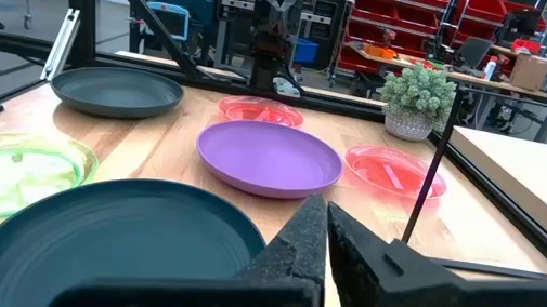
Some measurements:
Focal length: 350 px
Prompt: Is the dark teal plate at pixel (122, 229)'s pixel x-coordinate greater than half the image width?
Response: No

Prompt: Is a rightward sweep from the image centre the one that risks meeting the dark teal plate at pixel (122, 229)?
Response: No

